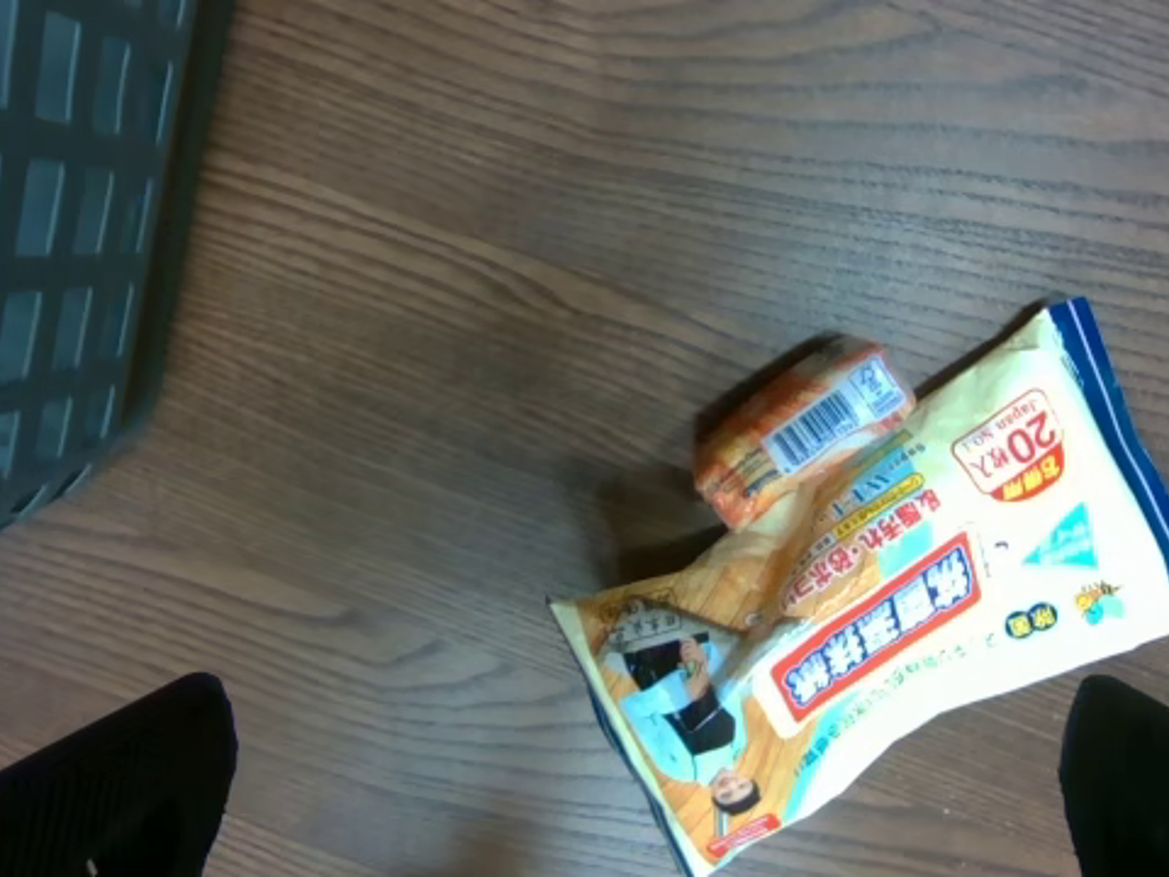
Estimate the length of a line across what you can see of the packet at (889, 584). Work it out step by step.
Real size ~ 21.9 cm
Opposite edges: (603, 725), (1147, 458)
Size in pixels = sqrt((1147 - 603)**2 + (725 - 458)**2) = 606 px
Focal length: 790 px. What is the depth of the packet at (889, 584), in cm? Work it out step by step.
Depth = focal length * real size / size in pixels = 790 * 21.9 / 606 = 28.5 cm
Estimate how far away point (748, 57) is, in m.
0.281
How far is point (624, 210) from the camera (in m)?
0.294
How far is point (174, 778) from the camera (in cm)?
8.5
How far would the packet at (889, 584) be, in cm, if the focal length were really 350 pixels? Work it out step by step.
Depth = focal length * real size / size in pixels = 350 * 21.9 / 606 = 12.6 cm
